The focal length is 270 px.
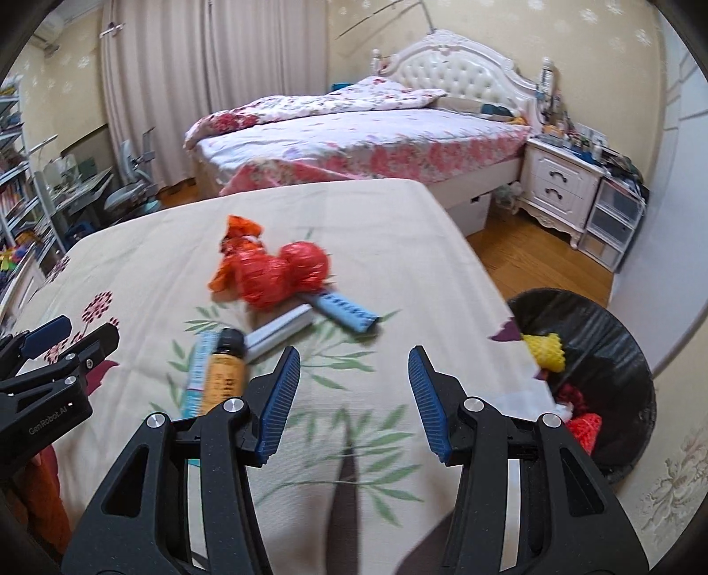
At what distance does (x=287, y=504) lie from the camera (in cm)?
10.7

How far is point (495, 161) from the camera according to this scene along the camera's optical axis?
1.181 metres

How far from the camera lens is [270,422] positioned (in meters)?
0.072

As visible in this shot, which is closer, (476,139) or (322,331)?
(322,331)

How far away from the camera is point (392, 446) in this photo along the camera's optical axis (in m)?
0.132

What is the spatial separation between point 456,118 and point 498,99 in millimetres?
720

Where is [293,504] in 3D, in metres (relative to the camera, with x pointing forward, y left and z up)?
(0.107, 0.033, -0.116)

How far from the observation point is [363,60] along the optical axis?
235.7 centimetres

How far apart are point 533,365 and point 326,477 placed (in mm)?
156

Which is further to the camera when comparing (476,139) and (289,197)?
(476,139)

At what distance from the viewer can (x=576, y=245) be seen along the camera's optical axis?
131.4cm

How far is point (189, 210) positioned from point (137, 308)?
0.226 meters

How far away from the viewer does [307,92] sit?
2.552m

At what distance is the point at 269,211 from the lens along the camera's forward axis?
0.347 m

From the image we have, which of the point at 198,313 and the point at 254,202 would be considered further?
the point at 254,202

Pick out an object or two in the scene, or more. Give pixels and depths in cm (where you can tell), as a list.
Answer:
- bin (611,336)
- yellow bottle (224,376): 14.1 cm
- blue block (345,310): 19.4 cm
- orange wrapper (235,248)
- white stick (279,330): 18.4 cm
- red wad (283,274): 20.1 cm

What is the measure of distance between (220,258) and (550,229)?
1927mm

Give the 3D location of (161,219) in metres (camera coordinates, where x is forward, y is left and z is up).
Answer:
(0.372, 0.333, 0.114)
